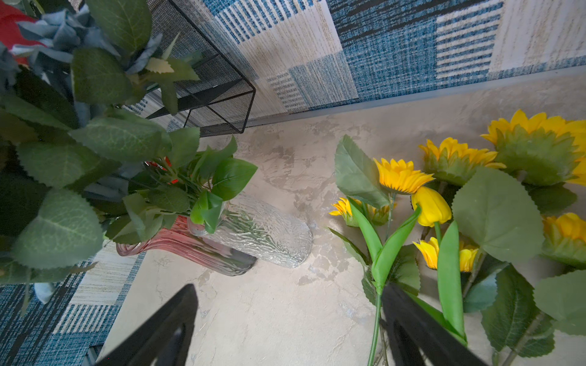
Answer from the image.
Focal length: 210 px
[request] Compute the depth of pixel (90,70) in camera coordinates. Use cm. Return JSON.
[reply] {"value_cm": 13.2}
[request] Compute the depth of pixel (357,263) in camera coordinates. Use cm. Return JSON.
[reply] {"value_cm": 31.7}
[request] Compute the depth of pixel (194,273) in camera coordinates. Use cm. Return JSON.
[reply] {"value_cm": 50.3}
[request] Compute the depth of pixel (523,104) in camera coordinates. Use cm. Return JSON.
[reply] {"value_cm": 28.7}
